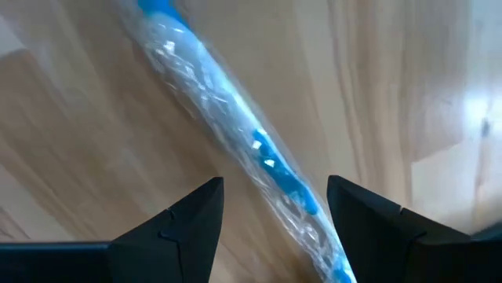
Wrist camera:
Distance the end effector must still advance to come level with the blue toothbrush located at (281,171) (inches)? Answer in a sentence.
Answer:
In the pointing direction, the distance still to close between the jaws and the blue toothbrush located at (281,171) is 0.3 in.
